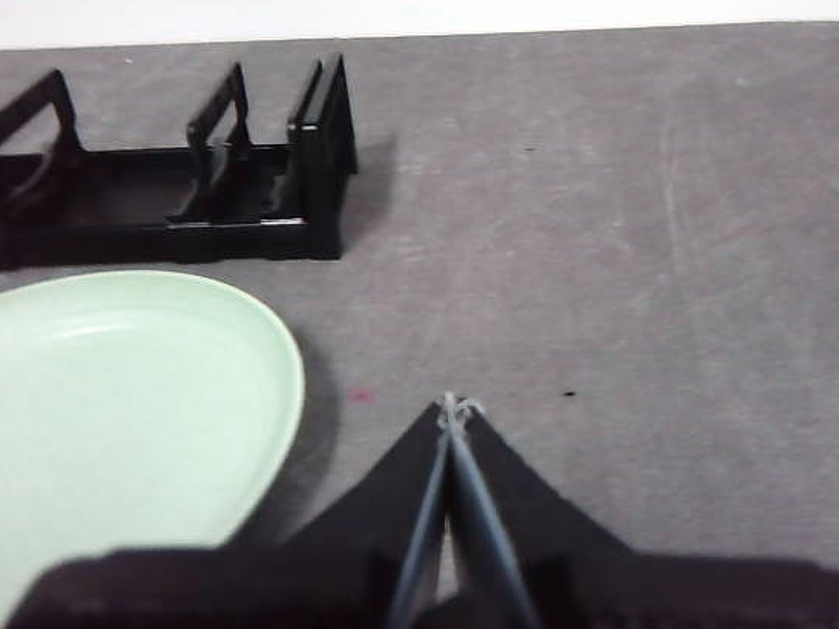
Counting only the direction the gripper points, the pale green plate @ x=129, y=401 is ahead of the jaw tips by 14.4cm.
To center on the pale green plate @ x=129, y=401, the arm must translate left.
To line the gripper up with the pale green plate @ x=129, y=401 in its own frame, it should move 14.0cm left and 8.2cm down.
